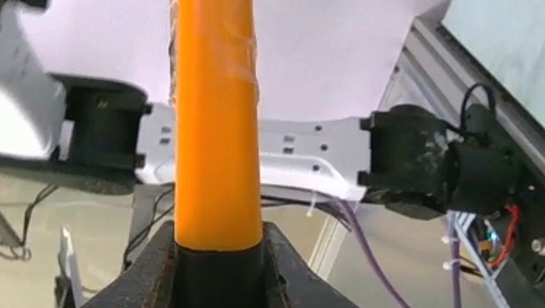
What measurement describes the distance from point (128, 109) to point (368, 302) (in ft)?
1.525

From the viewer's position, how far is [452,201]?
0.557m

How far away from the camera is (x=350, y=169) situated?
1.713ft

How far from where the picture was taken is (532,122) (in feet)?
1.941

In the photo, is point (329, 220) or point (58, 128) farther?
point (329, 220)

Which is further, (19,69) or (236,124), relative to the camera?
(19,69)

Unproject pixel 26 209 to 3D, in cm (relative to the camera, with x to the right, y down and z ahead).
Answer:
(-36.5, 8.3, 90.2)

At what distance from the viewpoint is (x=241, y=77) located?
0.365ft

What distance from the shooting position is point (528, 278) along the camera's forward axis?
539 millimetres

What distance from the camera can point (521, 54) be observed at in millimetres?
611

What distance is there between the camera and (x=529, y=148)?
566mm

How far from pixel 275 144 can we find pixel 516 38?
0.899 feet

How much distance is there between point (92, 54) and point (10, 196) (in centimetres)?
25.7

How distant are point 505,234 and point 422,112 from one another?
0.438 feet

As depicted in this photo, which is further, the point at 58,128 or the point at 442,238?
the point at 442,238

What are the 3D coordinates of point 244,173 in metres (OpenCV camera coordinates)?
(-0.005, 0.003, 0.107)

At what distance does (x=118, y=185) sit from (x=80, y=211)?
0.416 metres

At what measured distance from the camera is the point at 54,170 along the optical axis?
1.655ft

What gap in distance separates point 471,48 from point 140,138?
38.4 centimetres

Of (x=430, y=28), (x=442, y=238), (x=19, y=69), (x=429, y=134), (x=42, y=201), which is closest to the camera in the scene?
(x=19, y=69)

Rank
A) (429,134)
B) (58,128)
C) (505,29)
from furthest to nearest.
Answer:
(505,29), (429,134), (58,128)

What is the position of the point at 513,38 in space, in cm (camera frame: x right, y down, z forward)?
(23.2, -11.2, 62.5)

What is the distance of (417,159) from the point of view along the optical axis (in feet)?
1.727
